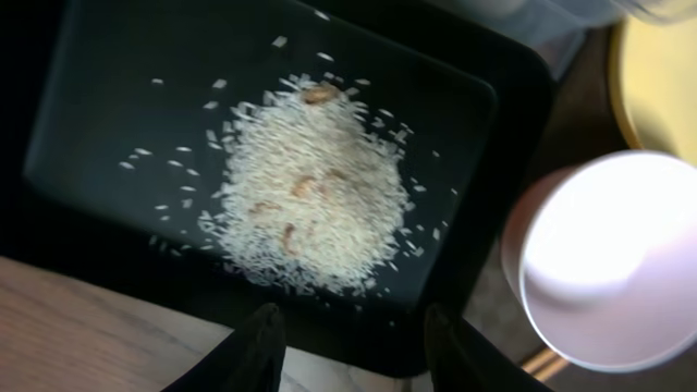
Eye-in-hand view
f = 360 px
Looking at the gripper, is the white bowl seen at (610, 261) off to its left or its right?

right

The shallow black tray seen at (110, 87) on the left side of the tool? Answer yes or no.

yes

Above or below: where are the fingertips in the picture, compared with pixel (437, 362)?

above

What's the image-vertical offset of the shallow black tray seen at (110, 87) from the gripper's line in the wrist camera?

4.0 centimeters up

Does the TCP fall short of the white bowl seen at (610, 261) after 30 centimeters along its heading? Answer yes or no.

no

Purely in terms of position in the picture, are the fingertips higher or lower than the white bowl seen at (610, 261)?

lower

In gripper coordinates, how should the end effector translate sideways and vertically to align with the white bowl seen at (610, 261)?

17.2 centimeters right, then 6.8 centimeters down

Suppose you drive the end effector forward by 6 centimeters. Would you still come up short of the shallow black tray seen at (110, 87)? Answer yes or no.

yes

